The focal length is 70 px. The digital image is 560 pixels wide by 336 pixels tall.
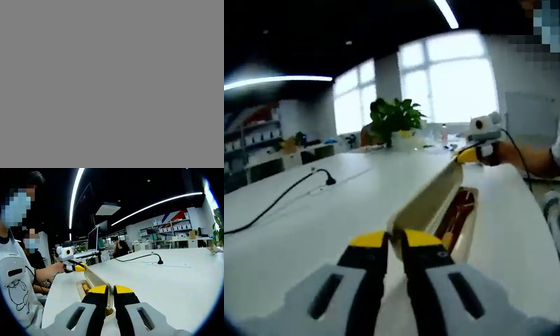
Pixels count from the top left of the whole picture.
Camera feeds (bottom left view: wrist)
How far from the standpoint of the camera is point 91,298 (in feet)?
0.214

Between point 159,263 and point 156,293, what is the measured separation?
0.266 meters

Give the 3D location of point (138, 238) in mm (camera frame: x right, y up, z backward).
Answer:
(1985, 1059, -5357)

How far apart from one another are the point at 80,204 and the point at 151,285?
1024 mm

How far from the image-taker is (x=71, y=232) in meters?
4.648

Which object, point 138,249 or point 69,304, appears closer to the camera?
point 69,304

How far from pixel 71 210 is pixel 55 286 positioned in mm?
3000

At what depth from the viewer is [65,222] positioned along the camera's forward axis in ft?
11.434

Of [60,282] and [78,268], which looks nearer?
[78,268]

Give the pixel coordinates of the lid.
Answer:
(96, 279)

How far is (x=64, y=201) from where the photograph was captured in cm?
183.6

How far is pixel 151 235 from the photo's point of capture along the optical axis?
3458 millimetres

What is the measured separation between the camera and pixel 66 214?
8.989ft

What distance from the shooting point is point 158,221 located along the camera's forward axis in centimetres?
397.1

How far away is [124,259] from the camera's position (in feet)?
2.308

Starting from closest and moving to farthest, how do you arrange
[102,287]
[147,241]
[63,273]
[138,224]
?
1. [102,287]
2. [63,273]
3. [147,241]
4. [138,224]

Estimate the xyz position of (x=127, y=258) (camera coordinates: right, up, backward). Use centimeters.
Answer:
(15.7, -6.2, -74.0)

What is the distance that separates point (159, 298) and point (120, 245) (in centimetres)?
246.3
